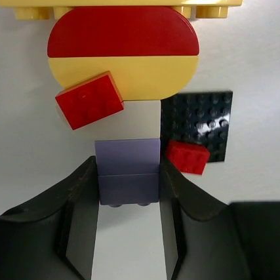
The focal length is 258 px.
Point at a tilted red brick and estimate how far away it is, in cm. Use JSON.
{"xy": [90, 100], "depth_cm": 10.4}
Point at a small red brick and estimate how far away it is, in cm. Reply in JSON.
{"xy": [187, 156], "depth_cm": 15.3}
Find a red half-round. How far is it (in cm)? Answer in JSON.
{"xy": [123, 31], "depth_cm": 10.3}
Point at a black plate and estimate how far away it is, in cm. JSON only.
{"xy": [204, 121], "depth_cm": 15.7}
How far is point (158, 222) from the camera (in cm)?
18.6
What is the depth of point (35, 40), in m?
0.132
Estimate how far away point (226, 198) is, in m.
0.185
